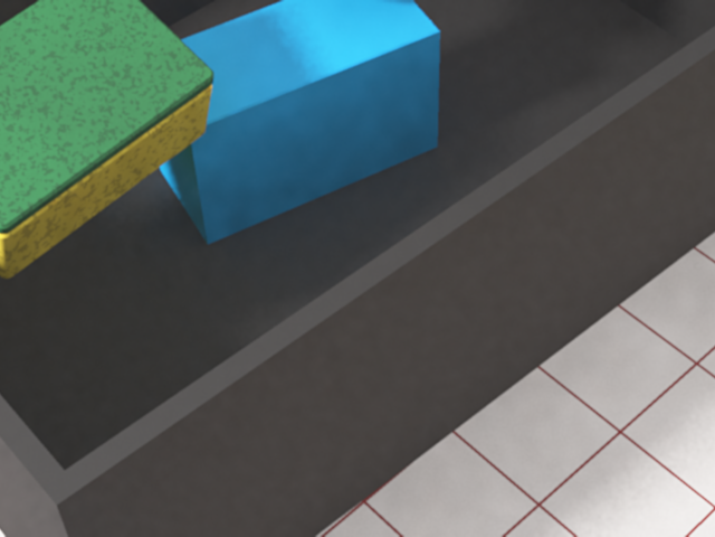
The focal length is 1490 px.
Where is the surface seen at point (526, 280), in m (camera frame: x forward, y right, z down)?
(0.524, 0.059, 0.004)

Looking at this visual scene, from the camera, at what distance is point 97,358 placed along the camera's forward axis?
58.3 centimetres

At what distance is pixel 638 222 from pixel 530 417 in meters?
0.084

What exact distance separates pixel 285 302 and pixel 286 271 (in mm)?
16

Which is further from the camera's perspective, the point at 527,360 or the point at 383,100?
the point at 383,100

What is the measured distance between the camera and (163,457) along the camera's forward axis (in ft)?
1.415

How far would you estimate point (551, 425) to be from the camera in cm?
56.2

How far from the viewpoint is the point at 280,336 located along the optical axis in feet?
1.452

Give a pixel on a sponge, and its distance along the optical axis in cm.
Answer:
(47,123), 50.9 cm

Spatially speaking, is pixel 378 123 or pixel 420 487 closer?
pixel 420 487

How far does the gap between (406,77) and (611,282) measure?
11.7 centimetres

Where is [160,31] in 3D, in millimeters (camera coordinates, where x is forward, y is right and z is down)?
(534, -71, -85)

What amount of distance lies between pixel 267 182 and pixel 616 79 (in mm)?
173

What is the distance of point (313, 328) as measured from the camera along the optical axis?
44.5cm

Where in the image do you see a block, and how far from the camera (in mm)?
(306, 106), 588 mm

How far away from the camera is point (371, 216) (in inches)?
24.62

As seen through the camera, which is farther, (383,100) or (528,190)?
(383,100)

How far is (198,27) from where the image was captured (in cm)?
70.2

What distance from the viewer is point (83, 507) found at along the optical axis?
0.418m
